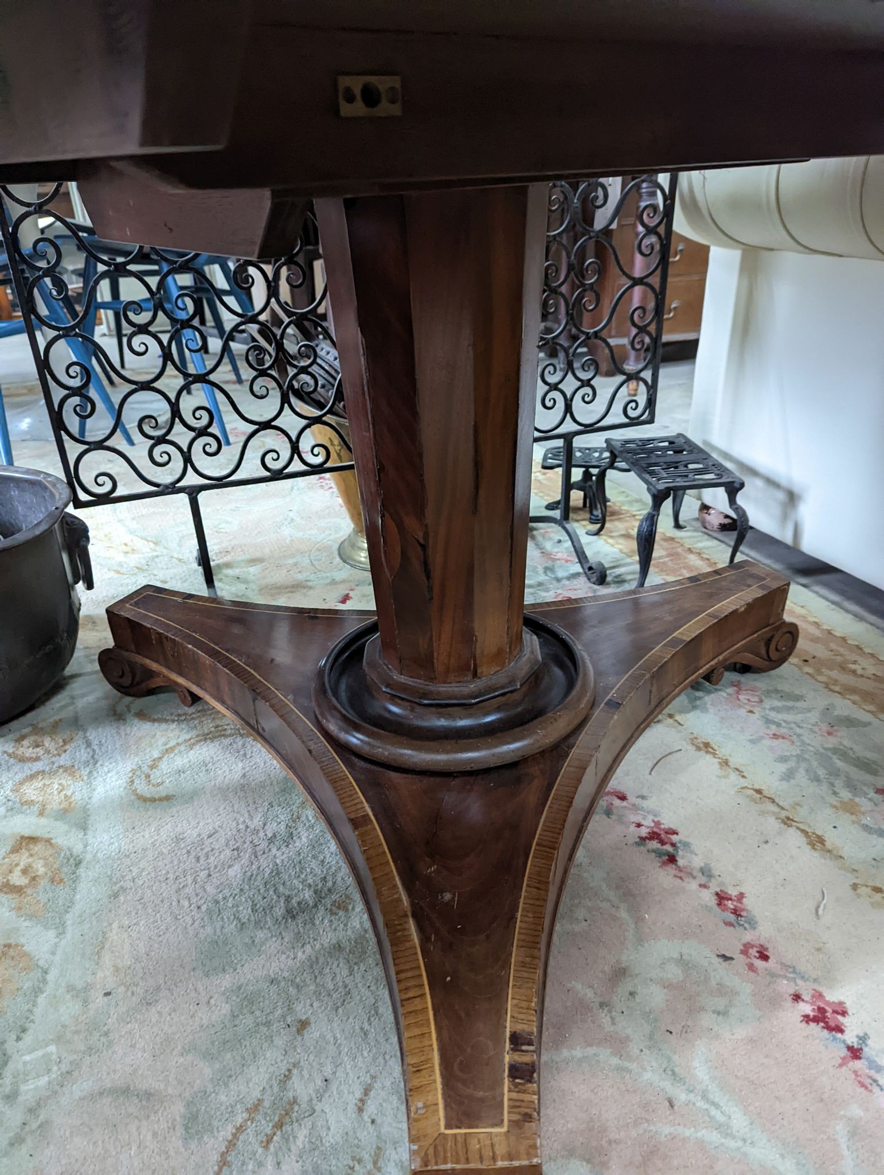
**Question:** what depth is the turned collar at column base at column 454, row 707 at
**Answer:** Around 105.8 centimetres

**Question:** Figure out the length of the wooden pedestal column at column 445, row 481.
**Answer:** Around 51.1 centimetres

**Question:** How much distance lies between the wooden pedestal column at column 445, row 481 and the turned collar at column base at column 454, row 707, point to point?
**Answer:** Around 23.9 centimetres

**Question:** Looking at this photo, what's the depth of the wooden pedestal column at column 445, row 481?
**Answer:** Around 94.9 centimetres

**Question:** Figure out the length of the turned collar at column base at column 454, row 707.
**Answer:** Around 27.5 centimetres

